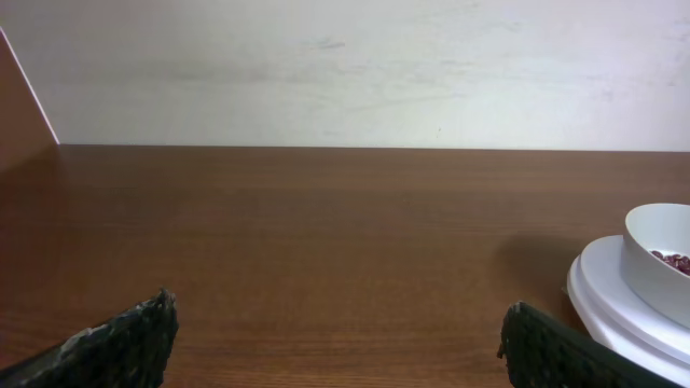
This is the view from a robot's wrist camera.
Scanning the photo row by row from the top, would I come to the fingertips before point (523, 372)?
yes

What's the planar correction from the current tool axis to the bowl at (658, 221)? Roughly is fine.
11 inches right and 3 inches down

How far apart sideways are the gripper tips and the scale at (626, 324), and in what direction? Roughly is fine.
8 inches right

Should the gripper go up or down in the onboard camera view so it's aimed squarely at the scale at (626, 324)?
down

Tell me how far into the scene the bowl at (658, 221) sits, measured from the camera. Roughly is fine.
around 12 inches

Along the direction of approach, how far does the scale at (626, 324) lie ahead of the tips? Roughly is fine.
around 5 inches

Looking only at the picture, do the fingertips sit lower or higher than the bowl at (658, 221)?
lower

